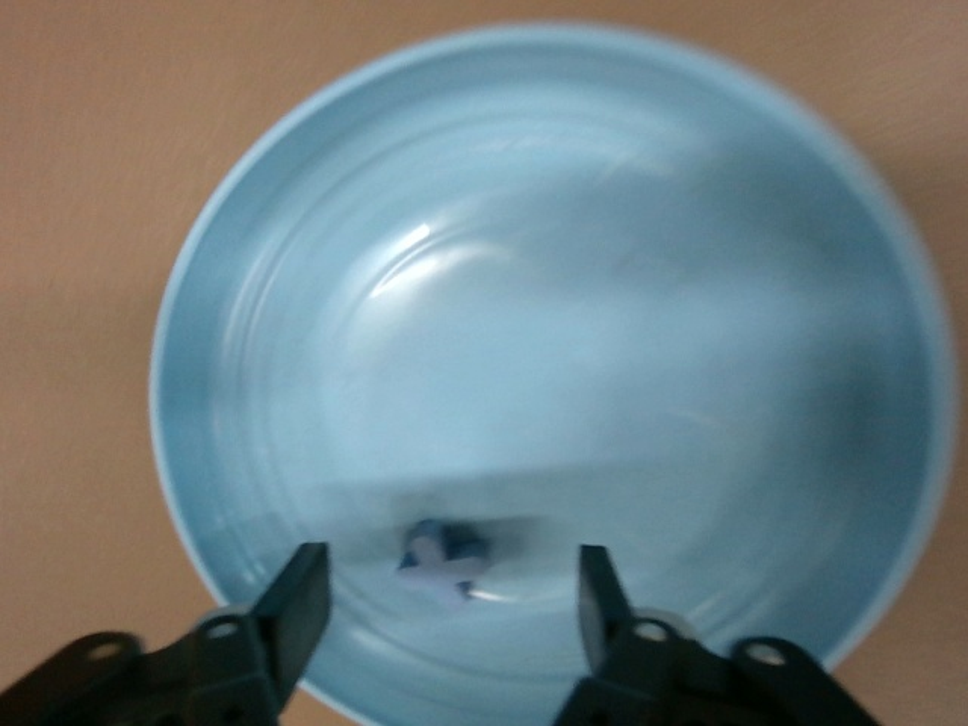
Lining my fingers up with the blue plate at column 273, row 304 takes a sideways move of 4.9 cm left.
